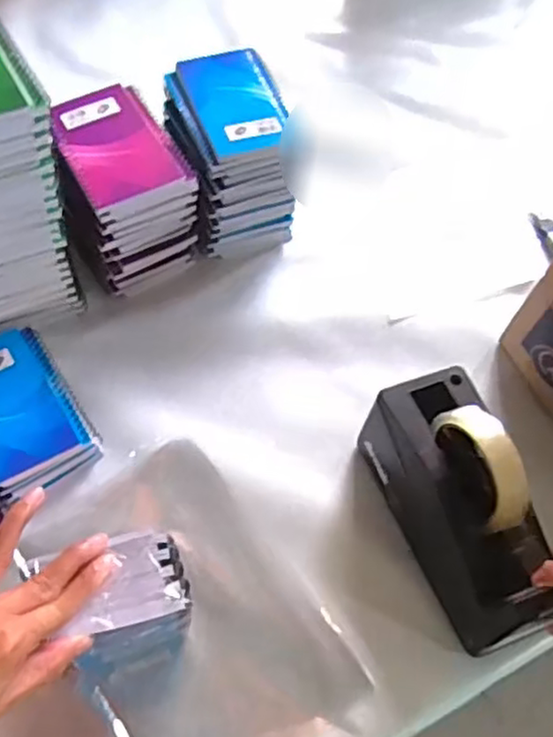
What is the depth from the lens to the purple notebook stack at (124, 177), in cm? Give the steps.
Opposite edges: (93, 92), (159, 278)
True size across the line of sight: about 18.7 cm
Apparent size = sqrt((159 - 93)^2 + (278 - 92)^2) = 197 px
Focal length: about 690 px
Depth = focal length * true size / apparent size = 690 * 18.7 / 197 = 65.5 cm
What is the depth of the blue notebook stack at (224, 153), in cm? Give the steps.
Opposite edges: (206, 55), (266, 249)
True size across the line of sight: about 20.3 cm
Apparent size = sqrt((266 - 206)^2 + (249 - 55)^2) = 203 px
Depth = focal length * true size / apparent size = 690 * 20.3 / 203 = 69.0 cm
